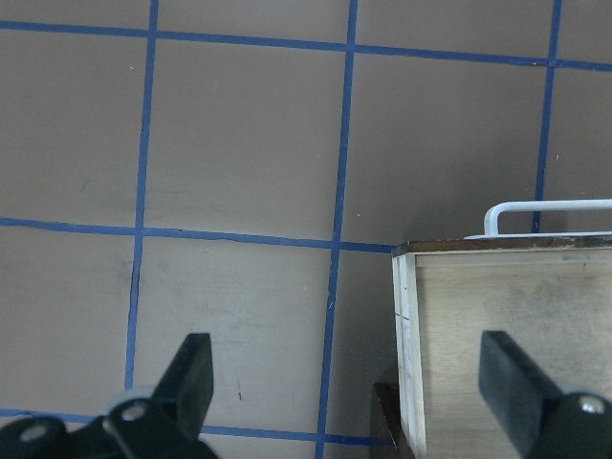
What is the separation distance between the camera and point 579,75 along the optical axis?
1.763 feet

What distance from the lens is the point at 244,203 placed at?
0.539m

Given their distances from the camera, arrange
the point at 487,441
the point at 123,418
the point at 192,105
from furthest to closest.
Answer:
1. the point at 192,105
2. the point at 487,441
3. the point at 123,418

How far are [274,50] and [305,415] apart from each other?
442 mm

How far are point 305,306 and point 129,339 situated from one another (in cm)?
21.7

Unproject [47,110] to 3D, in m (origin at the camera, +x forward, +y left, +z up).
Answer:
(0.535, 0.320, 0.142)

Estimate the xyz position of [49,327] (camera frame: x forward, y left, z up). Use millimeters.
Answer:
(540, 321, -120)

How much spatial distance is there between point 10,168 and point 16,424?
550mm

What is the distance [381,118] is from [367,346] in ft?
0.907

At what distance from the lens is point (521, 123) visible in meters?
0.538

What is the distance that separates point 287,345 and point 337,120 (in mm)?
278

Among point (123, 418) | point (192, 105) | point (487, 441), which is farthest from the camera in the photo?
point (192, 105)

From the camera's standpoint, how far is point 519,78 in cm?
53.7

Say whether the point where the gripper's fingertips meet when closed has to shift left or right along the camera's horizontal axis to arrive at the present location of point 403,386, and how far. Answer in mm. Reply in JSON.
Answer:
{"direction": "right", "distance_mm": 74}

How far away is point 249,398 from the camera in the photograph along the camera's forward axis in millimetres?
542

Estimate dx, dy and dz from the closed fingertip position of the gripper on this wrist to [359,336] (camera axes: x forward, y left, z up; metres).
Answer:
(0.382, -0.043, -0.092)

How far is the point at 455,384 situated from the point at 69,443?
15.34 inches

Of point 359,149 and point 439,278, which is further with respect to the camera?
point 359,149

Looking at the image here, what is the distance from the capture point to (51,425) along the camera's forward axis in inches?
3.72

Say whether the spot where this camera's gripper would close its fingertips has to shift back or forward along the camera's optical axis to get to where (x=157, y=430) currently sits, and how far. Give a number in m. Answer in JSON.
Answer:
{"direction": "back", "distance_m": 0.068}

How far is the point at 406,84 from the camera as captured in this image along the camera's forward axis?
0.537 m

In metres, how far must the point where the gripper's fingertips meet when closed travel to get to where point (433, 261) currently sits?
0.285

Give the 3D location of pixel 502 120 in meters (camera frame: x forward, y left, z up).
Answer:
(0.538, -0.227, 0.131)

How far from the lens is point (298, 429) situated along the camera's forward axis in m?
0.543

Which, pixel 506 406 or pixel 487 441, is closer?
pixel 506 406

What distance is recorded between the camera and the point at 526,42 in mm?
536
